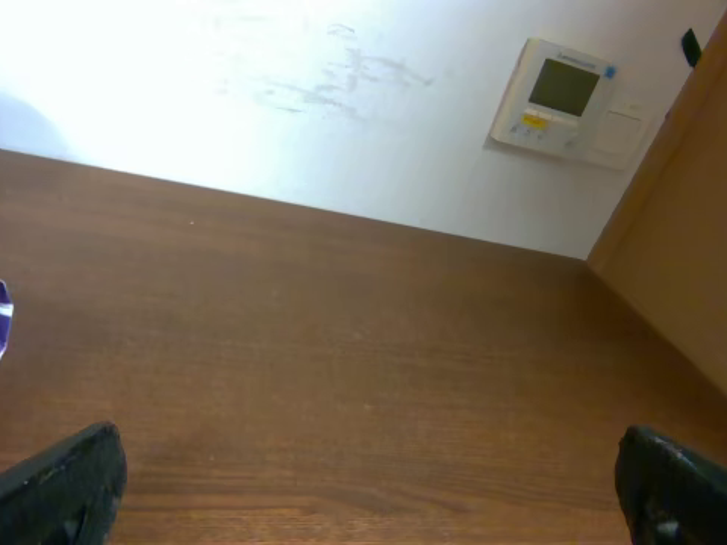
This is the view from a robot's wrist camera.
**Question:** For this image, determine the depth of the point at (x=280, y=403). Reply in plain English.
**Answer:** The camera sees the point at (x=280, y=403) at a depth of 33.4 cm.

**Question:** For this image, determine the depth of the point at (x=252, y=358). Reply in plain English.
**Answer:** The camera sees the point at (x=252, y=358) at a depth of 36.4 cm.

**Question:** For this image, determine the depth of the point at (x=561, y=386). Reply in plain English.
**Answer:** The camera sees the point at (x=561, y=386) at a depth of 44.8 cm.

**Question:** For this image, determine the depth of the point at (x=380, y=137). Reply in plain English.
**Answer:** The camera sees the point at (x=380, y=137) at a depth of 61.1 cm.

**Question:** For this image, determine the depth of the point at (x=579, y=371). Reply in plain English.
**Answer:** The camera sees the point at (x=579, y=371) at a depth of 48.1 cm.

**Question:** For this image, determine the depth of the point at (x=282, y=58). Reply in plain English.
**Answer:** The camera sees the point at (x=282, y=58) at a depth of 54.6 cm.

